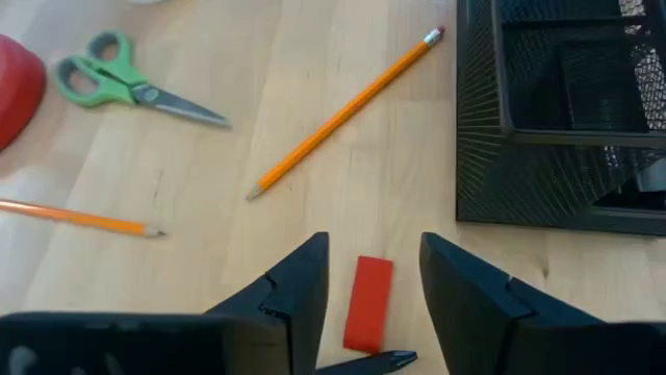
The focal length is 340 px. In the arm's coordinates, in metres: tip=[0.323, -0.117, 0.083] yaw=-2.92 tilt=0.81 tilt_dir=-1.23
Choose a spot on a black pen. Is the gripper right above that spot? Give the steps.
Black pen: pixel (401, 357)
Spot straight below the gripper: (375, 294)
Gap right in the image ≈ 0.012 m
Gap up in the image ≈ -0.032 m
Image right, in the arm's axes = (cos(yaw), sin(yaw)) = (cos(-2.92), sin(-2.92)) = (-0.976, -0.220)
Image up, in the arm's axes = (-sin(yaw), cos(yaw)) = (0.220, -0.976)
Move = gap right × image right + gap up × image up = 0.012 × (-0.976, -0.220) + (-0.032) × (0.220, -0.976) = (-0.019, 0.029) m
New position = tip + move = (0.323, -0.117) + (-0.019, 0.029) = (0.304, -0.088) m
Distance to move = √((-0.019)² + 0.029²) = 0.035 m
Lined up (within 0.02 m)? 0.035 ≥ 0.02, so no
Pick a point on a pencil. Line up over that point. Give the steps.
Pencil: pixel (306, 146)
Spot straight below the gripper: (375, 294)
Gap right in the image ≈ -0.042 m
Gap up in the image ≈ 0.100 m
Image right, in the arm's axes = (cos(yaw), sin(yaw)) = (cos(-2.92), sin(-2.92)) = (-0.976, -0.220)
Image up, in the arm's axes = (-sin(yaw), cos(yaw)) = (0.220, -0.976)
Move = gap right × image right + gap up × image up = -0.042 × (-0.976, -0.220) + 0.100 × (0.220, -0.976) = (0.063, -0.088) m
New position = tip + move = (0.323, -0.117) + (0.063, -0.088) = (0.386, -0.205) m
Distance to move = √(0.063² + (-0.088)²) = 0.108 m
Already lined up (within 0.02 m)? 0.108 ≥ 0.02, so no
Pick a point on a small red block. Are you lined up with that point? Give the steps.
Small red block: pixel (368, 305)
Spot straight below the gripper: (375, 294)
Gap right in the image ≈ -0.003 m
Gap up in the image ≈ -0.005 m
Image right, in the arm's axes = (cos(yaw), sin(yaw)) = (cos(-2.92), sin(-2.92)) = (-0.976, -0.220)
Image up, in the arm's axes = (-sin(yaw), cos(yaw)) = (0.220, -0.976)
Move = gap right × image right + gap up × image up = -0.003 × (-0.976, -0.220) + (-0.005) × (0.220, -0.976) = (0.002, 0.006) m
New position = tip + move = (0.323, -0.117) + (0.002, 0.006) = (0.325, -0.111) m
Distance to move = √(0.002² + 0.006²) = 0.006 m
Lined up (within 0.02 m)? 0.006 < 0.02, so yes
